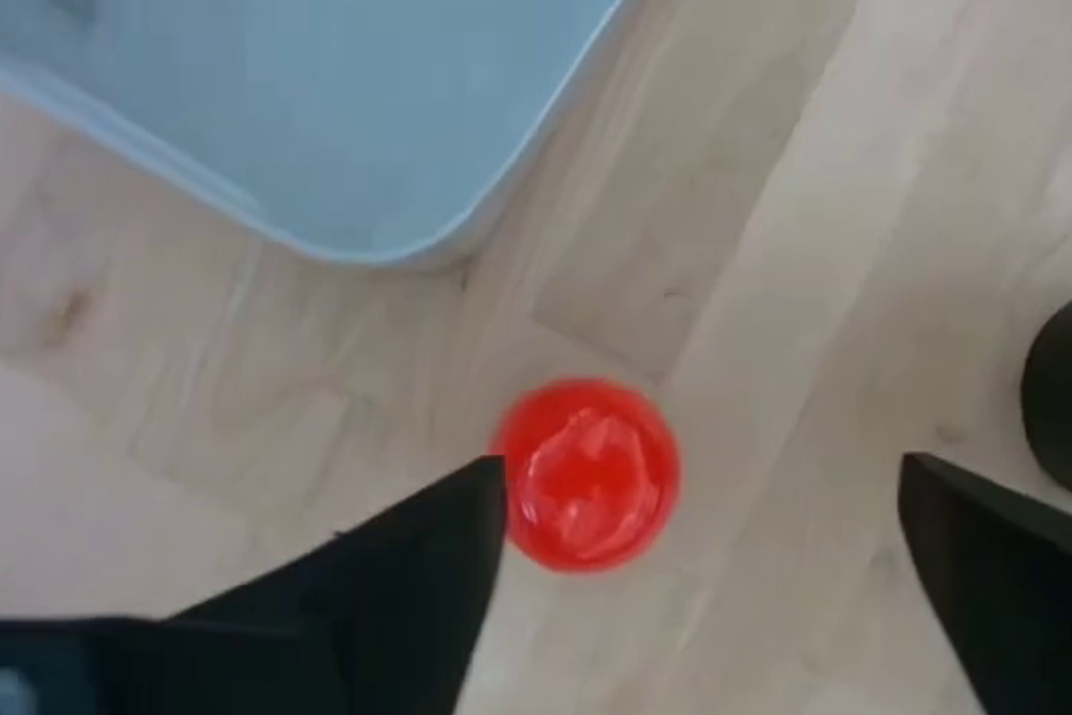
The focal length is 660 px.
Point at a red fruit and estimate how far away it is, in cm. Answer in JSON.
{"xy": [585, 474], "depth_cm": 16.7}
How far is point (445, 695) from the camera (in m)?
0.082
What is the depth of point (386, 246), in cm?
18.7
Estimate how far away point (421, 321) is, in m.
0.193
